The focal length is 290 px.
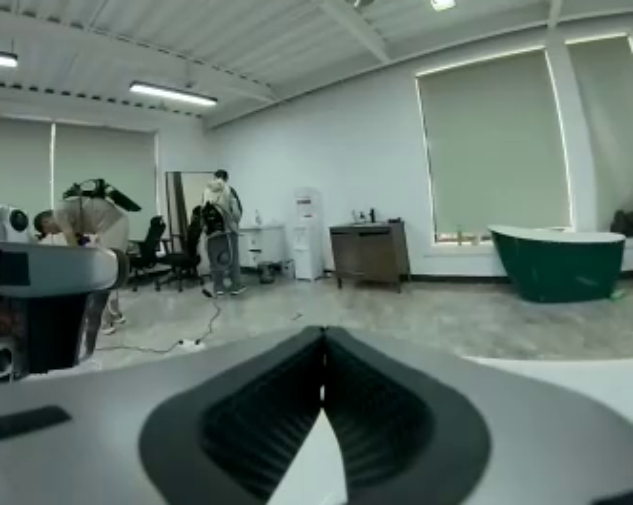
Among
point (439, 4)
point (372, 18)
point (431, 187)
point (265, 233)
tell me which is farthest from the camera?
point (265, 233)

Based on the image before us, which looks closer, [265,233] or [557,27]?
[557,27]

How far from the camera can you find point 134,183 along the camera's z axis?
4.32 m

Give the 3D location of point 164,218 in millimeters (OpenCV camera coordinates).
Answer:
(-2619, -510, 4644)

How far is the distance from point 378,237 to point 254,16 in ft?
9.11

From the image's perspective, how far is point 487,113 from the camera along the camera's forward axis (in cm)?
288.5

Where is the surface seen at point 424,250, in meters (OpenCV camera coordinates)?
(1.371, 0.006, 3.583)

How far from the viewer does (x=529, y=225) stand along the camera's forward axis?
2.95 meters

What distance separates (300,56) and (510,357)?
12.637 feet

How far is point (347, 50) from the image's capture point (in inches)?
120.47

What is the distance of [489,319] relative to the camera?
2.33m

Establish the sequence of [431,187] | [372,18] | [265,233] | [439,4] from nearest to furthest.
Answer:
[439,4] < [372,18] < [431,187] < [265,233]

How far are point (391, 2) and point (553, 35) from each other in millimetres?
2019

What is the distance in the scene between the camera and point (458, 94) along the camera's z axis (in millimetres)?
3003

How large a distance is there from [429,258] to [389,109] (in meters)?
2.05

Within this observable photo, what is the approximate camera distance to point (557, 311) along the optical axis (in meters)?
2.15

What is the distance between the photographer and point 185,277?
14.963 feet

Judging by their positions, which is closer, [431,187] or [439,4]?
[439,4]

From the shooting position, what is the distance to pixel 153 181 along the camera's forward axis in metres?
4.54

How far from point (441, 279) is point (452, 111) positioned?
7.019ft

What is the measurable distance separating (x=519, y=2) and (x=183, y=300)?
17.449 ft

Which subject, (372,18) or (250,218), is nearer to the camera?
(372,18)

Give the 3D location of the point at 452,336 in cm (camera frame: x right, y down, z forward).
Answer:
(106.0, 69.4, 218.6)
